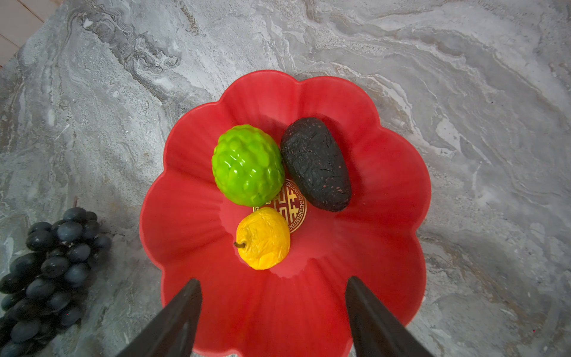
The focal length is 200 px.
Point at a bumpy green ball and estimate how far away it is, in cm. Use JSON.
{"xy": [247, 165], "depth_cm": 16.8}
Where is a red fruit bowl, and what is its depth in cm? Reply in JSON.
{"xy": [371, 185], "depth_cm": 19.6}
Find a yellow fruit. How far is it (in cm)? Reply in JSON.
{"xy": [262, 238], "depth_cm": 16.5}
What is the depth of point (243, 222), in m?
0.18
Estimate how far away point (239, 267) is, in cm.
20.9
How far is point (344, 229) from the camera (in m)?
0.20
